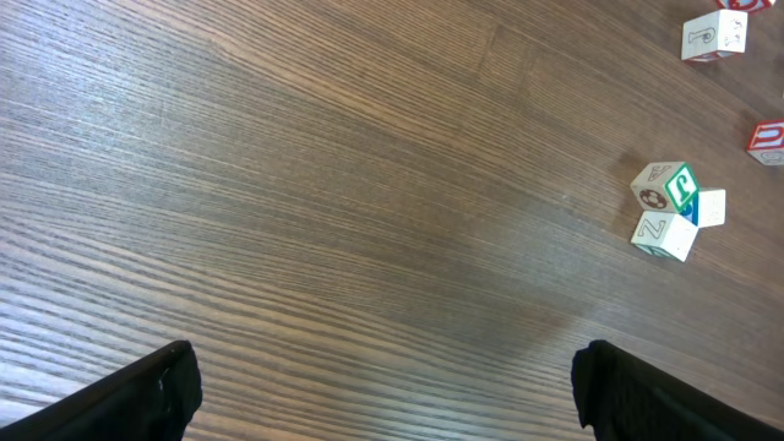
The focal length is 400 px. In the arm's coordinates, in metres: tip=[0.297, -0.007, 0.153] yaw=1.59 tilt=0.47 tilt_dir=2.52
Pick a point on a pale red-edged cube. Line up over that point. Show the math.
Pale red-edged cube: at (766, 142)
Going straight down, the gripper lands at: (314, 251)
Error right in the picture ≈ 0.403 m
Error up in the picture ≈ 0.085 m
Picture right, in the arm's axes = (cos(yaw), sin(yaw)) = (cos(1.59), sin(1.59)) = (-0.019, 1.000)
Picture up, in the arm's axes = (-sin(yaw), cos(yaw)) = (-1.000, -0.019)
Move = error right × picture right + error up × picture up = 0.403 × (-0.019, 1.000) + 0.085 × (-1.000, -0.019) = (-0.093, 0.401) m
Goal = tip + move = (0.297, -0.007) + (-0.093, 0.401) = (0.204, 0.394) m
Distance to move = √((-0.093)² + 0.401²) = 0.412 m
Lined up before the move (within 0.02 m)? 0.412 ≥ 0.02, so no
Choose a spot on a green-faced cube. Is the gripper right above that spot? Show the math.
Green-faced cube: at (665, 188)
Going straight down, the gripper lands at: (314, 251)
Error right in the picture ≈ 0.263 m
Error up in the picture ≈ 0.043 m
Picture right, in the arm's axes = (cos(yaw), sin(yaw)) = (cos(1.59), sin(1.59)) = (-0.019, 1.000)
Picture up, in the arm's axes = (-sin(yaw), cos(yaw)) = (-1.000, -0.019)
Move = error right × picture right + error up × picture up = 0.263 × (-0.019, 1.000) + 0.043 × (-1.000, -0.019) = (-0.048, 0.262) m
Goal = tip + move = (0.297, -0.007) + (-0.048, 0.262) = (0.249, 0.255) m
Distance to move = √((-0.048)² + 0.262²) = 0.266 m
Lined up (within 0.02 m)? 0.266 ≥ 0.02, so no
